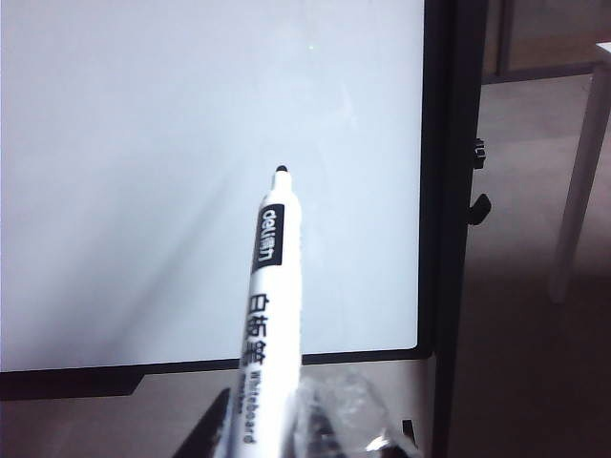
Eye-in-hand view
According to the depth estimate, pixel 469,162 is 32.8 cm from the camera.
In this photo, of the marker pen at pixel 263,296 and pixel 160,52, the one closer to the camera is the marker pen at pixel 263,296.
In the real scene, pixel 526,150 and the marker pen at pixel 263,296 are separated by 231.3 cm, point to point.
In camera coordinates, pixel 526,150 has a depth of 213.0 cm.
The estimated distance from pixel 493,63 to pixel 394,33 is 290.0 cm.
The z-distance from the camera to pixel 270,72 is 30.9 cm.
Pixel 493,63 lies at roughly 280.8 cm from the camera.
